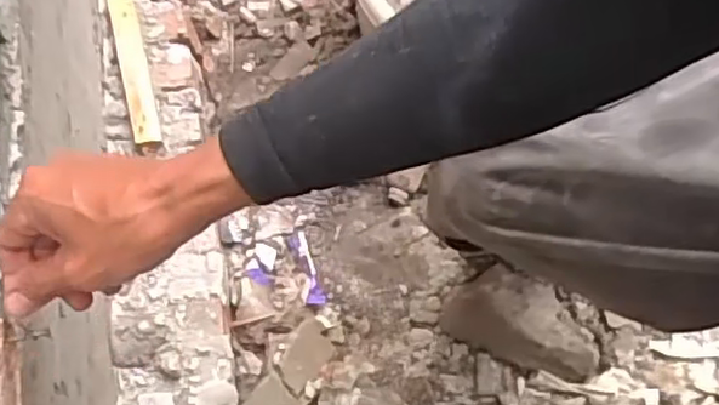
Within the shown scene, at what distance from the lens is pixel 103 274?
1.357ft

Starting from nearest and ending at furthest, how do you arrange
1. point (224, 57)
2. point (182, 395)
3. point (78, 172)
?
point (78, 172) → point (182, 395) → point (224, 57)

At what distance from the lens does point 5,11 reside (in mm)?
599

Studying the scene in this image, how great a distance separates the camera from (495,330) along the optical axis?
0.886 m

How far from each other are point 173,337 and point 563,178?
19.03 inches

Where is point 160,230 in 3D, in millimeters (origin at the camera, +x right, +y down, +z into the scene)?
(-105, 15, 408)

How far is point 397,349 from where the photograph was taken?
90.7 cm

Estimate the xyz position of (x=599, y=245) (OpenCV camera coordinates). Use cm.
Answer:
(14.7, 2.7, 49.5)

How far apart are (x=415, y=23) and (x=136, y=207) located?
0.556 feet

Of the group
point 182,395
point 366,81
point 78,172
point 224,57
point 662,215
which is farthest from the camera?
point 224,57

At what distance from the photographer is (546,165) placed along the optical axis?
498 mm

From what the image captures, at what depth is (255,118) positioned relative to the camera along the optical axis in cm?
39.3

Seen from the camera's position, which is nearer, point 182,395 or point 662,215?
point 662,215

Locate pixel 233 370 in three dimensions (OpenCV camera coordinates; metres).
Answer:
(-0.136, 0.181, 0.829)

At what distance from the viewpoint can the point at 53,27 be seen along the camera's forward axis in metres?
0.732

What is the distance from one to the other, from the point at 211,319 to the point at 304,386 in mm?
129

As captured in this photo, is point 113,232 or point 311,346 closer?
point 113,232

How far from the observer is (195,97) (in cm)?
94.3

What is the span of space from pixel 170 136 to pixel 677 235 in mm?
603

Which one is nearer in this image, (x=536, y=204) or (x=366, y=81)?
(x=366, y=81)

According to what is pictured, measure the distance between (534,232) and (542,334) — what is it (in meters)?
0.396

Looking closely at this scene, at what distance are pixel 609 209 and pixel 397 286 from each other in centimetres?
46.2

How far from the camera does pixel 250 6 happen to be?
1037mm
